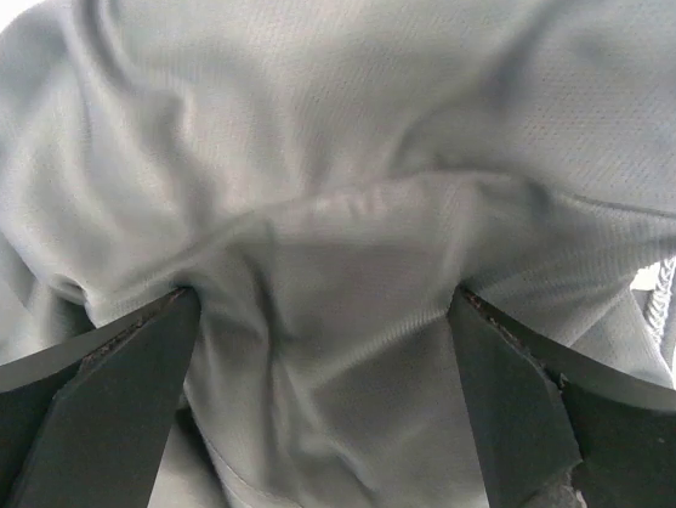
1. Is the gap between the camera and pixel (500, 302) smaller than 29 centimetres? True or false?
True.
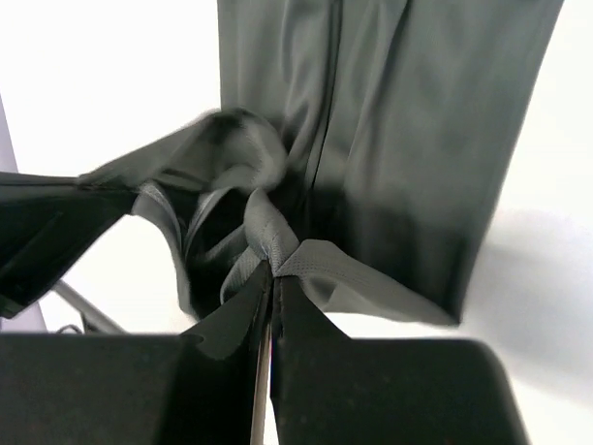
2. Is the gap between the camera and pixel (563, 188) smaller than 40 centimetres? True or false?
True.
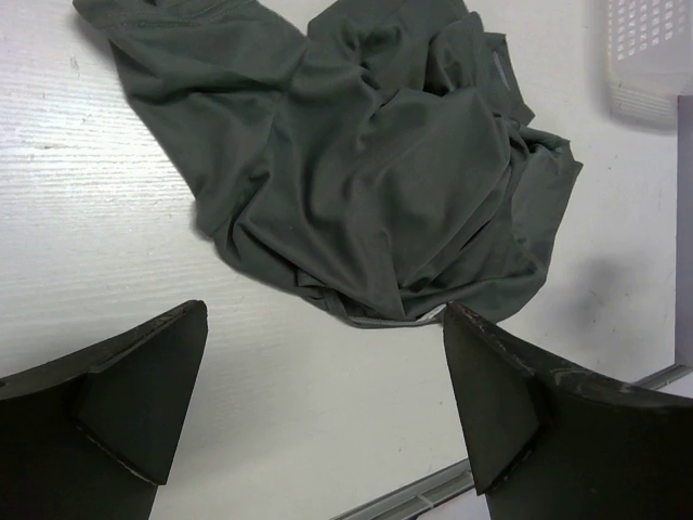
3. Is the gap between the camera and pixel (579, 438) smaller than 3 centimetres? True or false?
False.
